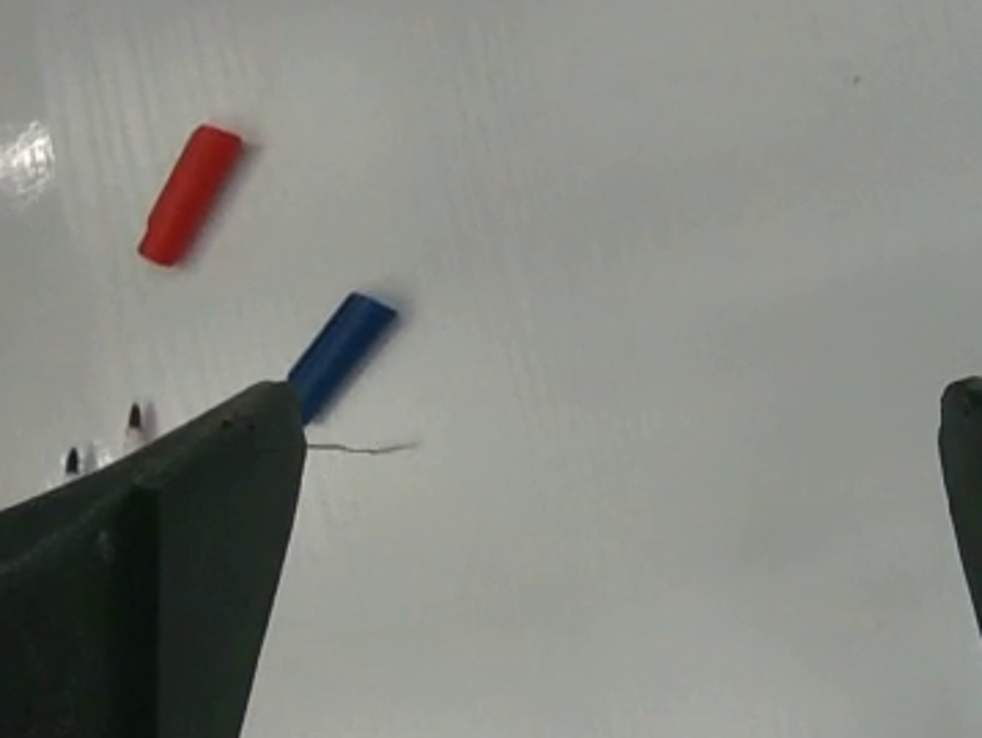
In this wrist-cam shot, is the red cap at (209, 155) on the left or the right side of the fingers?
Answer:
From what I can see, left.
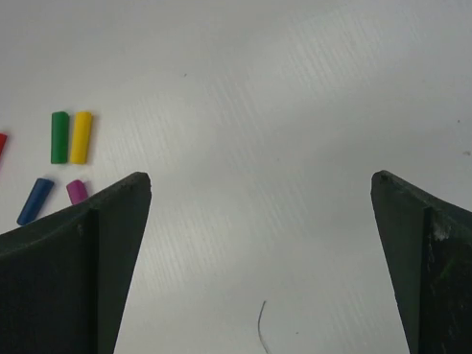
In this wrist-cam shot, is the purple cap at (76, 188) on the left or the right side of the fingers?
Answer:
From what I can see, left.
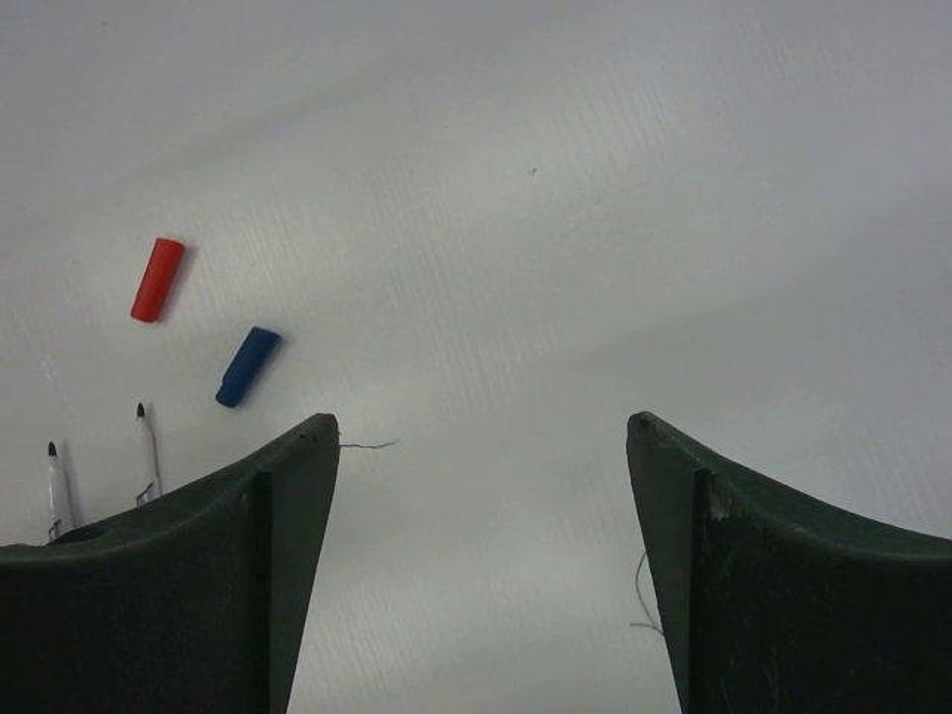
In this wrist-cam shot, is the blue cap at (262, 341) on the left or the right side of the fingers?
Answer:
From what I can see, left.
